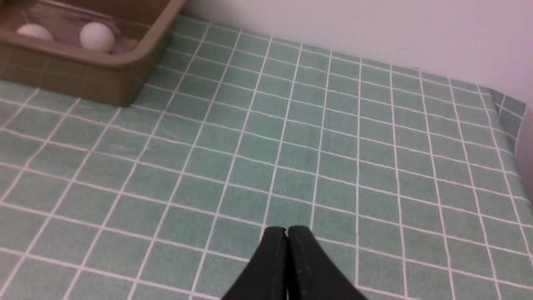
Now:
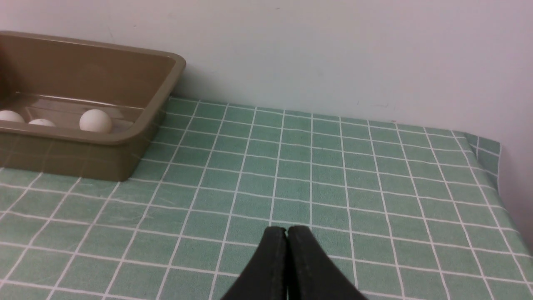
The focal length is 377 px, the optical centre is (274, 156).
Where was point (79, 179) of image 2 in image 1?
[78, 100]
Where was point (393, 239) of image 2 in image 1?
[400, 197]
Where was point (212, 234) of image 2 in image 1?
[215, 174]
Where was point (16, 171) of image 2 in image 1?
[11, 85]
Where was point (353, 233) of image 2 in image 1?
[359, 187]
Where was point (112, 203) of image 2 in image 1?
[112, 130]
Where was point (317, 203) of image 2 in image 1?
[326, 151]
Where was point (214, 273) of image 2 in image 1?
[214, 215]
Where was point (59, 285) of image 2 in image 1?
[55, 212]
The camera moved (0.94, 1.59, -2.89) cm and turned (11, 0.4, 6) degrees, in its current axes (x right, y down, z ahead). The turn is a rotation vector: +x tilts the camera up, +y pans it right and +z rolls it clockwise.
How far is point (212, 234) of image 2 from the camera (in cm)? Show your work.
Match in image 1: (215, 174)
Lens distortion: small
Corrected for the turn = (215, 174) rotated by (-11, -0.4, -6) degrees = (217, 255)
Parallax in y = 255 - 234 = 21 px
Pixels from centre = 255 - 156 = 99 px
Depth = (focal length × move down - pixels from centre × move ahead) / parallax = (377 × 1.59 - 99 × (-2.89)) / 21 = (599.43 - (-286.11)) / 21 = 885.54 / 21 = 42.2 cm
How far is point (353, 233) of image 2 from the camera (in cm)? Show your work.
Match in image 1: (359, 187)
Lens distortion: small
Corrected for the turn = (359, 187) rotated by (-11, -0.4, -6) degrees = (366, 252)
Parallax in y = 252 - 233 = 19 px
Pixels from centre = 252 - 156 = 96 px
Depth = (focal length × move down - pixels from centre × move ahead) / parallax = (377 × 1.59 - 96 × (-2.89)) / 19 = (599.43 - (-277.44)) / 19 = 876.87 / 19 = 46.2 cm
